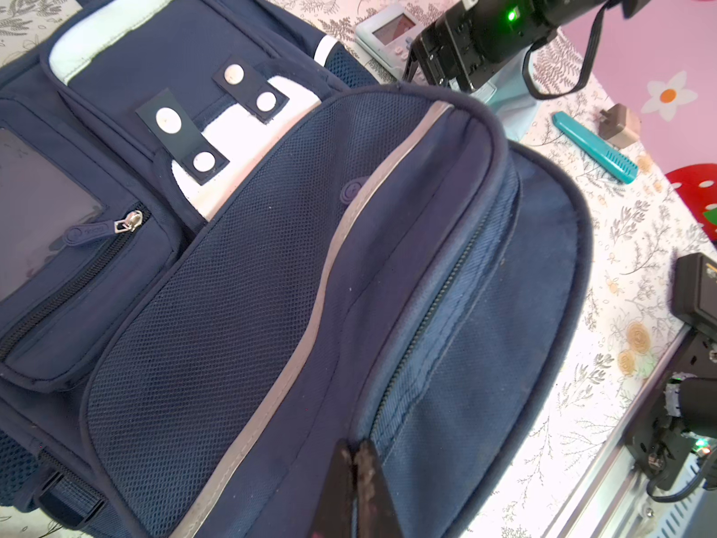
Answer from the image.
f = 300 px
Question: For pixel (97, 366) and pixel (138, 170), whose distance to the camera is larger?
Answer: Between pixel (97, 366) and pixel (138, 170), the object deeper in the scene is pixel (138, 170).

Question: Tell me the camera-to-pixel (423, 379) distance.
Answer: The distance between the lens and pixel (423, 379) is 9.6 centimeters.

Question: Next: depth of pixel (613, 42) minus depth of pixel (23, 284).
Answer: The range offset of pixel (613, 42) beyond pixel (23, 284) is 32.3 centimeters.

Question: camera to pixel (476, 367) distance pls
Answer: Pixel (476, 367) has a depth from the camera of 10.0 centimeters.

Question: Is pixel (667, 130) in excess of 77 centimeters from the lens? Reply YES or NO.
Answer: NO

